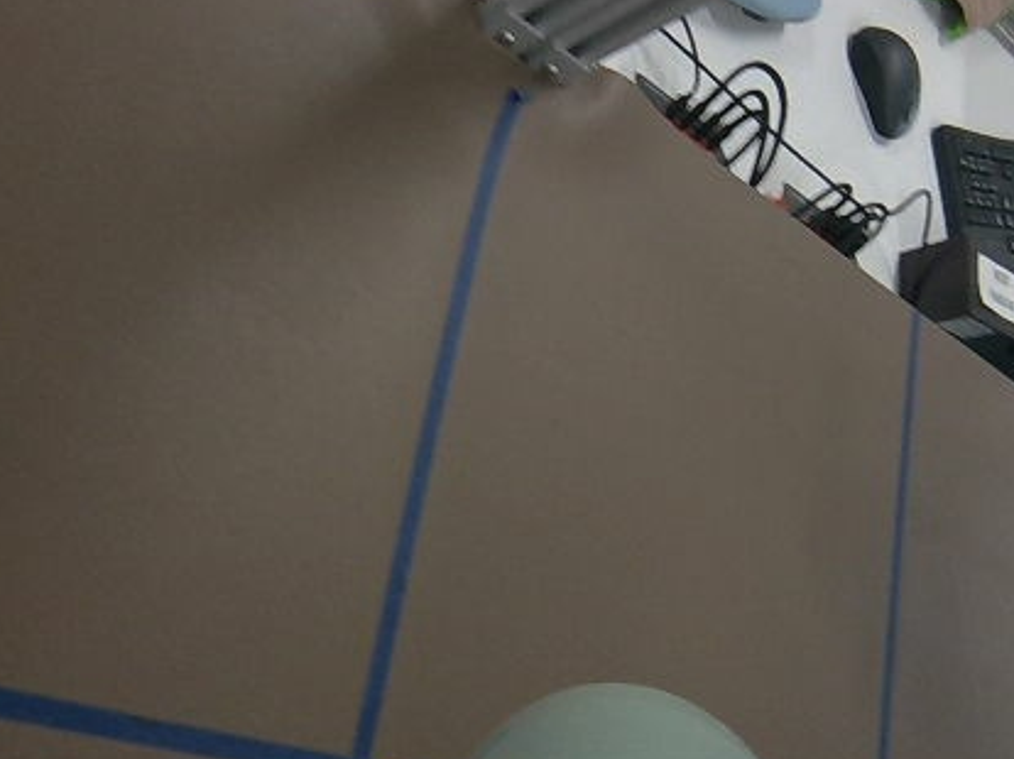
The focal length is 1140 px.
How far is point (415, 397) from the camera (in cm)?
52.4
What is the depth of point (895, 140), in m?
1.095
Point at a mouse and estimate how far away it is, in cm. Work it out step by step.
Pixel: (882, 62)
Opposite edges: (870, 28), (908, 129)
Span in the image = √((908 - 870)² + (129 - 28)²) = 108 px
True span ≈ 10.0 cm
Depth = focal length · true span / span in the image = 1140 · 10.0 / 108 = 105.6 cm
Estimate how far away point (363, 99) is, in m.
0.532
